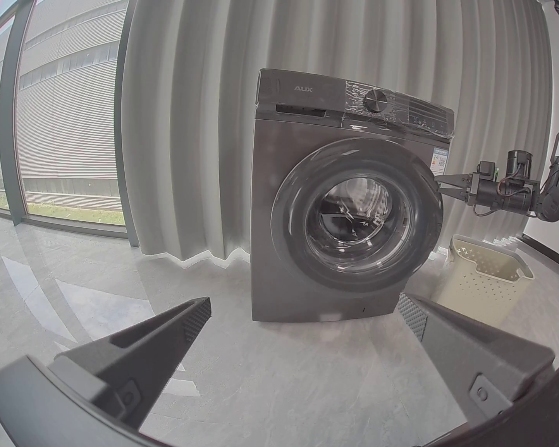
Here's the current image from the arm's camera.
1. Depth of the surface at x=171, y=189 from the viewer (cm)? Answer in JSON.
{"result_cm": 85.2}
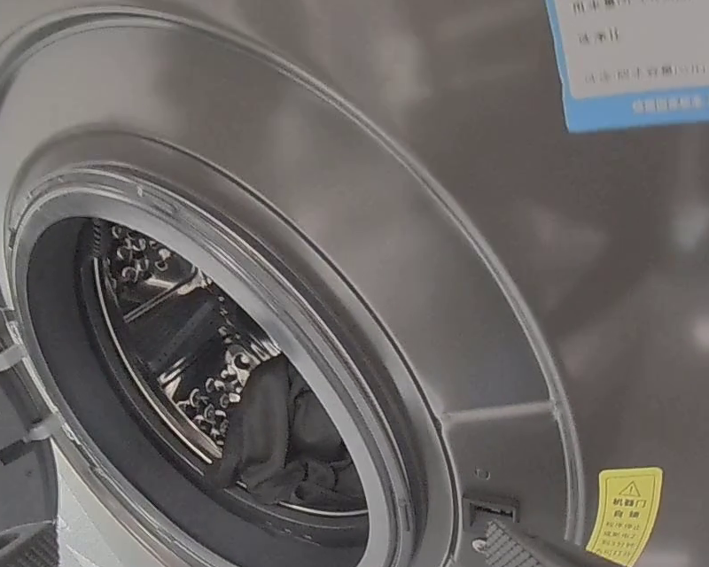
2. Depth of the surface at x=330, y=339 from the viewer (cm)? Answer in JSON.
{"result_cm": 16.2}
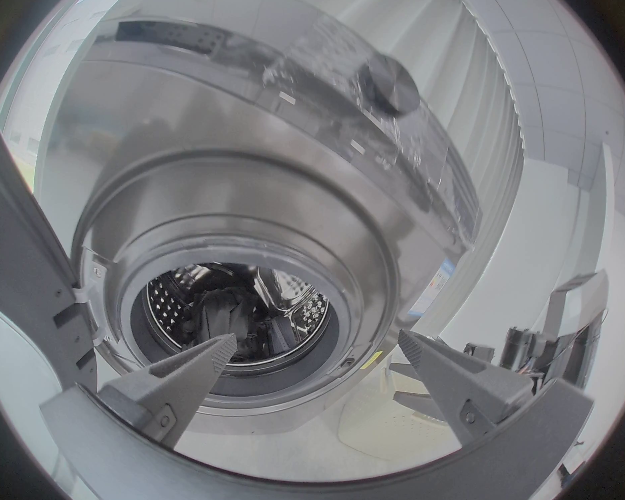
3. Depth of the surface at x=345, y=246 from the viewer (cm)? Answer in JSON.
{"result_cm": 17.0}
